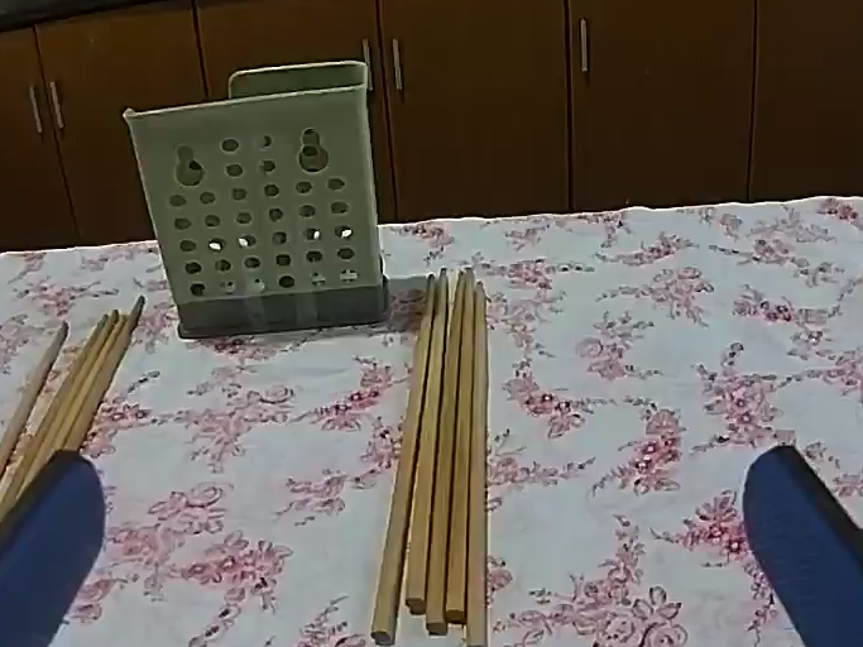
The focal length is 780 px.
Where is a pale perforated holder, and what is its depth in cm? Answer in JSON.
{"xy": [258, 181], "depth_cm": 42.1}
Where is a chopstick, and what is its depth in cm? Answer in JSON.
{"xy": [20, 415], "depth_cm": 38.9}
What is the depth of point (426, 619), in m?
0.259
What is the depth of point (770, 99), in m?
1.591
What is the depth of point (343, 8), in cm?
152.7
